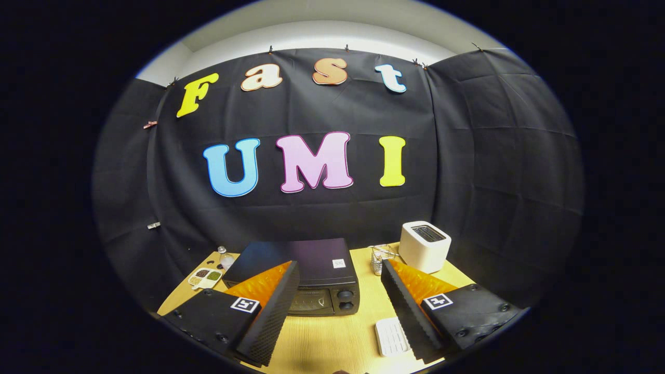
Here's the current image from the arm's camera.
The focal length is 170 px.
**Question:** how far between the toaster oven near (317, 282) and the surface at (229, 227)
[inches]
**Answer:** Around 26.9 inches

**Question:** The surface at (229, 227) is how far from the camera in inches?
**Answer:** Around 29.4 inches

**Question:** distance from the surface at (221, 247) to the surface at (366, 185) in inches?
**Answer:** Around 29.1 inches

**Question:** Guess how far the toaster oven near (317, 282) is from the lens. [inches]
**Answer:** Around 12.2 inches

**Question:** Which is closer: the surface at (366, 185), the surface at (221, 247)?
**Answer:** The surface at (221, 247)

